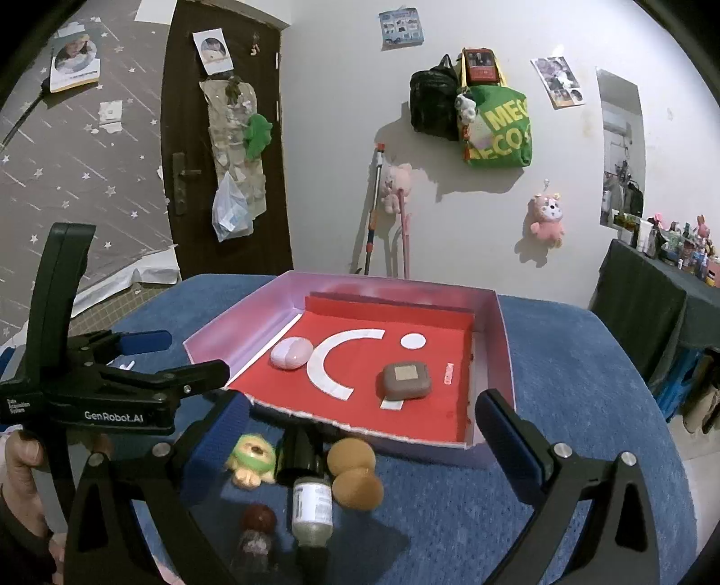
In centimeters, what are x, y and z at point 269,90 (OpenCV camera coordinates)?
(-51.1, -124.5, 111.4)

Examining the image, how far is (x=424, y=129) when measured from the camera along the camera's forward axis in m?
1.010

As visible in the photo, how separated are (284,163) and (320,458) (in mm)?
1643

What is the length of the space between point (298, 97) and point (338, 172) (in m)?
0.542

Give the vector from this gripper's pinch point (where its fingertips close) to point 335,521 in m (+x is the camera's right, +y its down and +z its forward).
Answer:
(-0.020, 0.118, 0.031)

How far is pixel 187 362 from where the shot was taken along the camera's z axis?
33.1cm

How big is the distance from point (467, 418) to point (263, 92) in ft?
5.473

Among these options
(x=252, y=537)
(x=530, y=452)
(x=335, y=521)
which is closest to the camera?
(x=530, y=452)

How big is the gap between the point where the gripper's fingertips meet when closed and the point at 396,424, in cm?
13.3

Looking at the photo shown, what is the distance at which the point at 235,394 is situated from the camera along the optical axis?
3.72 inches

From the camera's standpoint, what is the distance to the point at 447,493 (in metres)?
0.174

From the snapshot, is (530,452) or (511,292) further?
(511,292)

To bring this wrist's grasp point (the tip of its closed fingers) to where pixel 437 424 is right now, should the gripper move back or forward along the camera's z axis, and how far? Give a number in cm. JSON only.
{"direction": "forward", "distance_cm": 10.3}

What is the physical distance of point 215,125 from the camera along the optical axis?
877 mm

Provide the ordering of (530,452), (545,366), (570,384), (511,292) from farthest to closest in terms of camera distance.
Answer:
(511,292)
(545,366)
(570,384)
(530,452)

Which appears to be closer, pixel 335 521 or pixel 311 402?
pixel 335 521

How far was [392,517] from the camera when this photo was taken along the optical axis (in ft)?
0.530

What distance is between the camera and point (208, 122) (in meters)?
0.846

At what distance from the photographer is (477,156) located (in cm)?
95.4

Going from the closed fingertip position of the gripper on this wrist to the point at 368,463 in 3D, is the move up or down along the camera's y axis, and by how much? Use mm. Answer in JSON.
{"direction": "down", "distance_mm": 77}

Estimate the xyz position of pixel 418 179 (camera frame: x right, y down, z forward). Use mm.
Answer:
(285, -652, 1227)

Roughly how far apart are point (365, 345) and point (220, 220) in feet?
3.231

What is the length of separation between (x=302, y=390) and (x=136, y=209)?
0.891 metres

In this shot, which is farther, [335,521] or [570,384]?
[570,384]

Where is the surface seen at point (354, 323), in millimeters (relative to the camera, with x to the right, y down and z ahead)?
(-9, 17, 405)

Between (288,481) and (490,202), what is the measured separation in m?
1.351

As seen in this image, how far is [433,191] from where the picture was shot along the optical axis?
1.229 meters
